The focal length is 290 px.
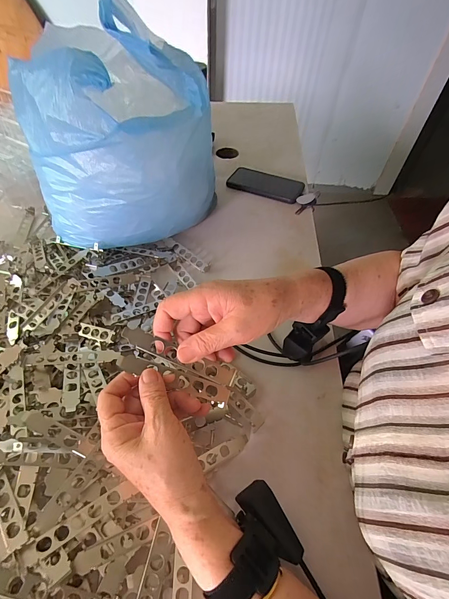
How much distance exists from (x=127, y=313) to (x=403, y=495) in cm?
38.6

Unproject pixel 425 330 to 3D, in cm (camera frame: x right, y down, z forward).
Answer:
(15.6, 2.8, 23.6)

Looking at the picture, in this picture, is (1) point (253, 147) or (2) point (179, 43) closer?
(1) point (253, 147)

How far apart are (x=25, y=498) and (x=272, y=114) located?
1.04m

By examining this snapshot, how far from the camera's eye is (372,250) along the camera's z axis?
1.86 meters

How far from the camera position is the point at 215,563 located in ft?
0.62

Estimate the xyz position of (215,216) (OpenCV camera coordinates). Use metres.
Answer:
(-0.023, -0.159, 0.627)

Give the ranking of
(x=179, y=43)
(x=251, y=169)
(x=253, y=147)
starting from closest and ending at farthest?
(x=251, y=169) → (x=253, y=147) → (x=179, y=43)

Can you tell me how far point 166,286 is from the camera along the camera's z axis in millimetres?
486

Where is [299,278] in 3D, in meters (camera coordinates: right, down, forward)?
(0.074, -0.017, 0.308)

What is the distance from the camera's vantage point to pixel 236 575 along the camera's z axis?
0.614ft

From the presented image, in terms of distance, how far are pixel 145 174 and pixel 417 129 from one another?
5.754 ft

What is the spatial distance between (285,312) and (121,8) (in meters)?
0.50

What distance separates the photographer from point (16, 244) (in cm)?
54.4

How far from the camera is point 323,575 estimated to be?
24.8 centimetres

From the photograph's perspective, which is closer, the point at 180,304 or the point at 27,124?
the point at 180,304

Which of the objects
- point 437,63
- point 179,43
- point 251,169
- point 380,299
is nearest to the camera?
point 380,299

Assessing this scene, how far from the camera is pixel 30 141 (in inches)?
17.24

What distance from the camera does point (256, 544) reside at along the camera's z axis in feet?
0.68

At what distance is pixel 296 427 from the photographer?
35.0cm

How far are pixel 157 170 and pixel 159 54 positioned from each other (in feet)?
0.51

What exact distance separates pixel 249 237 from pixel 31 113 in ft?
1.24

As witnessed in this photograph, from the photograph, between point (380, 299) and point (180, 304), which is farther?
point (380, 299)
